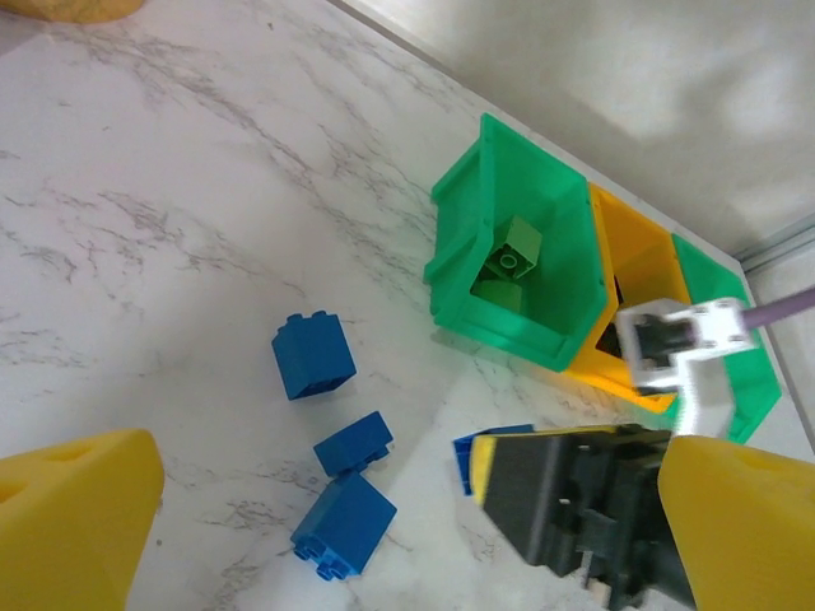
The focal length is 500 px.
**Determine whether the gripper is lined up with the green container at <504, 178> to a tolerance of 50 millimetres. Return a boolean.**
false

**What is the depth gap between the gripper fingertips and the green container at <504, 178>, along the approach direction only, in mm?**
375 millimetres

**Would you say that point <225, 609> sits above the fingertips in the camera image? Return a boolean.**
false

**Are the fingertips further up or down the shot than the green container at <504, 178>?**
down

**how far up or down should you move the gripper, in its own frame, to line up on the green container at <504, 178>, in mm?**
down 50 millimetres

